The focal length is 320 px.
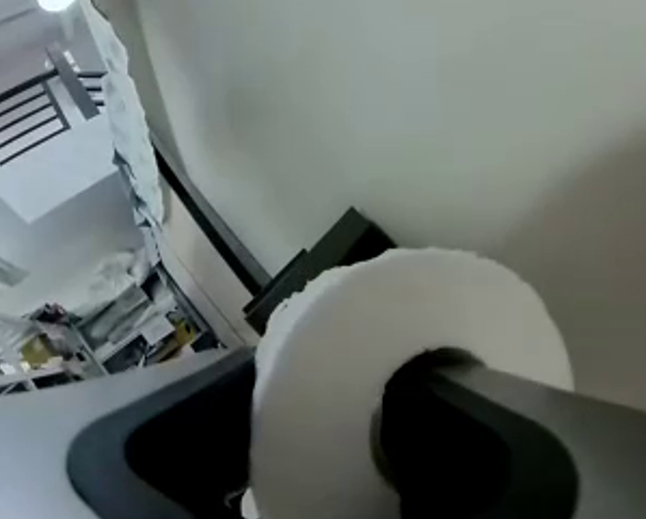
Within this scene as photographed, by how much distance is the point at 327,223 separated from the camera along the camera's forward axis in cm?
28.7

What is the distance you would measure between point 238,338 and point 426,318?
1.749 metres

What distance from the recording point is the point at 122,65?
402 mm

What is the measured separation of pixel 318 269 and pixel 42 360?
289.5 centimetres

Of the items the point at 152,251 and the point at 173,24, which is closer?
the point at 173,24

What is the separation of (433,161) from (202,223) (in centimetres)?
79.9

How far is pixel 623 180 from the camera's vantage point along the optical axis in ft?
0.260

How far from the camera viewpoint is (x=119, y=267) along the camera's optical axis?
9.897ft

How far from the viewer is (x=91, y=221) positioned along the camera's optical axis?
2.665 metres

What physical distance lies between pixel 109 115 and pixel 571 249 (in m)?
1.231

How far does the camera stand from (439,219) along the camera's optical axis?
0.542 ft

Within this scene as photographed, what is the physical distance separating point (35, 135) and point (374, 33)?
3.724 metres

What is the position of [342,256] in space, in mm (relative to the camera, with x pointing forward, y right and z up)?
(214, 13, 2)

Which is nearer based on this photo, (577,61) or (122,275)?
(577,61)

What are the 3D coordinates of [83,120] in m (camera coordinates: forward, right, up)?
(2.556, -2.363, 1.254)

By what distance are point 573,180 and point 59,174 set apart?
3.175 meters

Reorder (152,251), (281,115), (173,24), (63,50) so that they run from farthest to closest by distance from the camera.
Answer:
(63,50)
(152,251)
(173,24)
(281,115)

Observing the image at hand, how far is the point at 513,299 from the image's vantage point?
0.089m

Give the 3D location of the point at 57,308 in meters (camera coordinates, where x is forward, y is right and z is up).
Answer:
(2.563, -2.415, -0.545)

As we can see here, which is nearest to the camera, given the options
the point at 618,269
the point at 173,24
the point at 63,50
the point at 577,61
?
the point at 577,61

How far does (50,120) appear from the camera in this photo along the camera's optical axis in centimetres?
245.3

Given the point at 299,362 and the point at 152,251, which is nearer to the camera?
the point at 299,362

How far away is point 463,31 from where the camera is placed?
0.084 m
